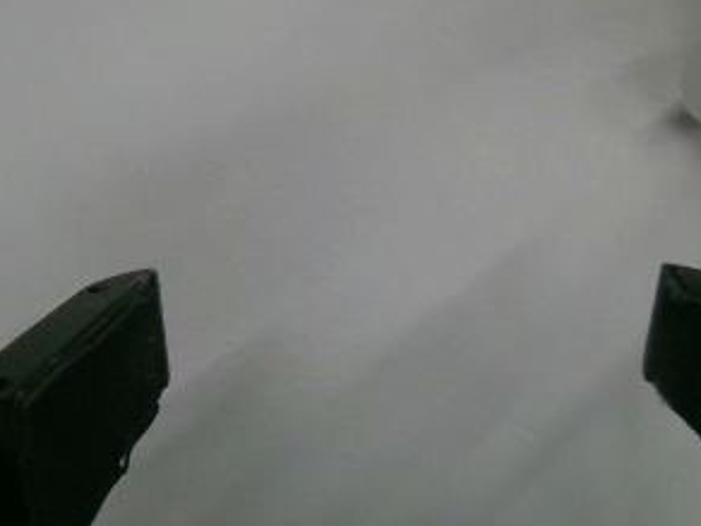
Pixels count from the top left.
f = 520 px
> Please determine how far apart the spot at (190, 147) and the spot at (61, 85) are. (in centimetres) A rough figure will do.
5 centimetres
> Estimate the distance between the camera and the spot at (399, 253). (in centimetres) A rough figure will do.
14 centimetres
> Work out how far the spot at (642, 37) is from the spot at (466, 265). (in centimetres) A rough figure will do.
11 centimetres
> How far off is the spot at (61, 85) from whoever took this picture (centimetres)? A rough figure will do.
16 centimetres
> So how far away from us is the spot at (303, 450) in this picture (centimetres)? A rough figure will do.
12 centimetres
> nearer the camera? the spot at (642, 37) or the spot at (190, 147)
the spot at (190, 147)
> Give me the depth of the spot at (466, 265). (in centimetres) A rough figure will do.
14 centimetres
